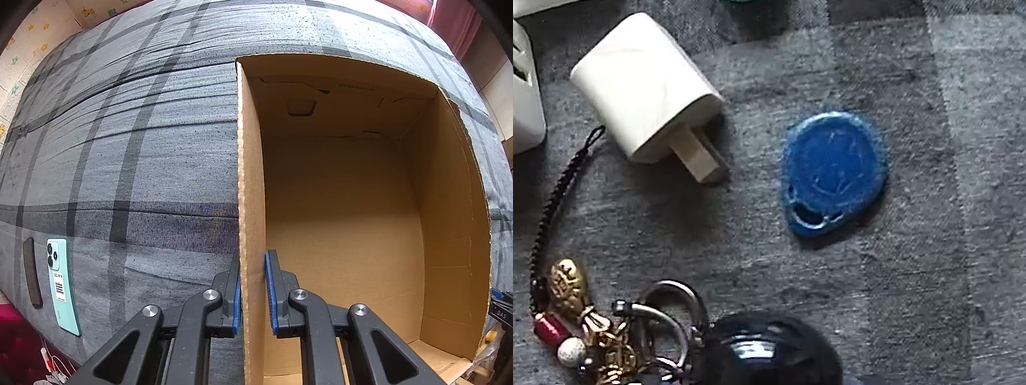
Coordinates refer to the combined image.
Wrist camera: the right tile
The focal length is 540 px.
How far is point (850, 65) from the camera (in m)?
0.136
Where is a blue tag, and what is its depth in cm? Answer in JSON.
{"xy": [832, 174], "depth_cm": 13.4}
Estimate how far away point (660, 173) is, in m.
0.142
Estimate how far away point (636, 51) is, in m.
0.119
